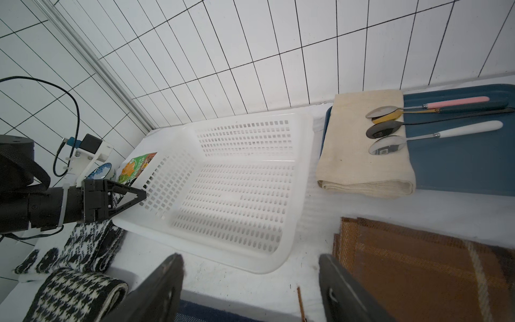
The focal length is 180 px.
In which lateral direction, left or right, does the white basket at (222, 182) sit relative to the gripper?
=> left
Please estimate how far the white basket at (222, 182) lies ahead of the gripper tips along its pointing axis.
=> roughly 316 mm
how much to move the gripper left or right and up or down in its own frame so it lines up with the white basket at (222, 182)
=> left: 78 mm / down: 157 mm
